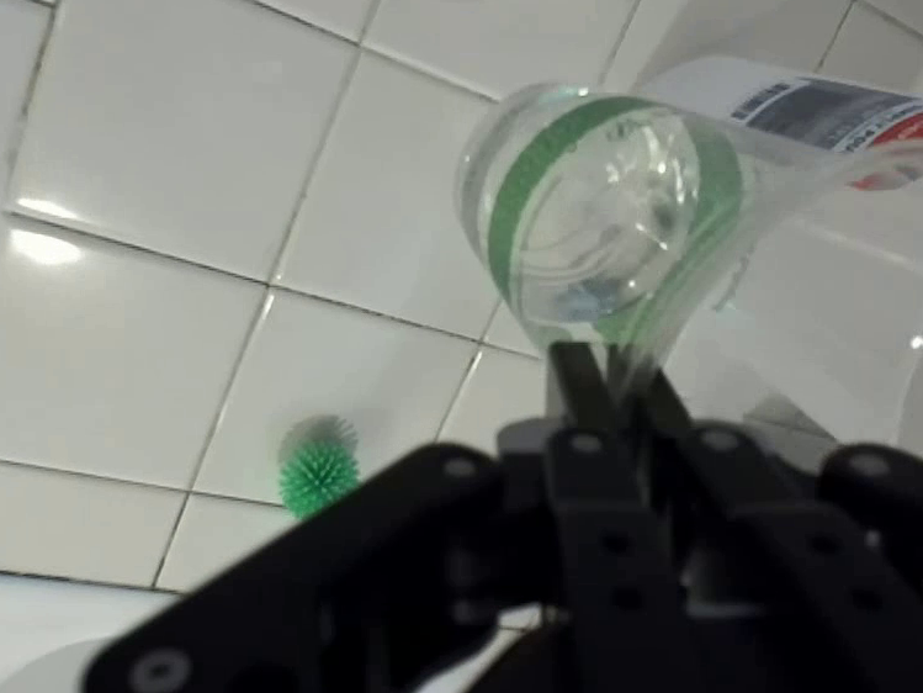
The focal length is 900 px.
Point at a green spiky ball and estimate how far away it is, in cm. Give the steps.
Pixel: (318, 476)
Edges: (280, 495), (350, 453)
Size in pixels = √((350 − 280)² + (495 − 453)²) = 82 px
Actual size ≈ 3.8 cm
Depth = focal length × actual size / size in pixels = 900 × 3.8 / 82 = 41.7 cm
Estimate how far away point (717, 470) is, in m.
0.122
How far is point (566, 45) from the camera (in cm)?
40.2
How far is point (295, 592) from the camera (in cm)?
9.6
